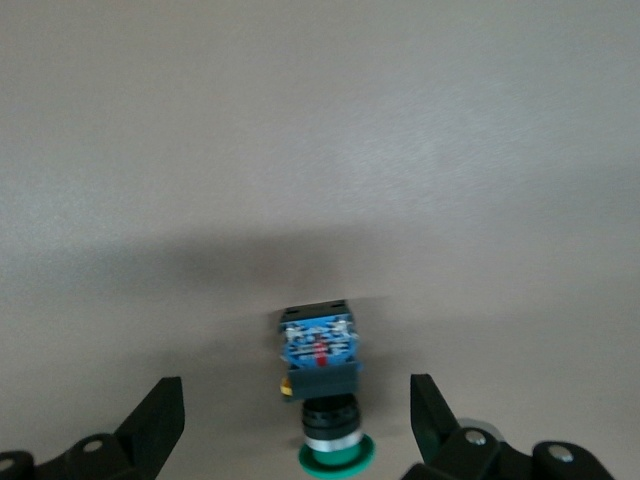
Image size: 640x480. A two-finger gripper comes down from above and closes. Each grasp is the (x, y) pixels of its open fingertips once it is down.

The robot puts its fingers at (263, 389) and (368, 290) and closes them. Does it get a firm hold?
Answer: Yes

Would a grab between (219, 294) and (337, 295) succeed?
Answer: No

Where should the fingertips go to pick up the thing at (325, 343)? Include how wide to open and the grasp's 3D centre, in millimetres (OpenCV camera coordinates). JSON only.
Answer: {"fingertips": [[265, 345], [377, 339]], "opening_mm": 56, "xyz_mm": [0, 51, 194]}

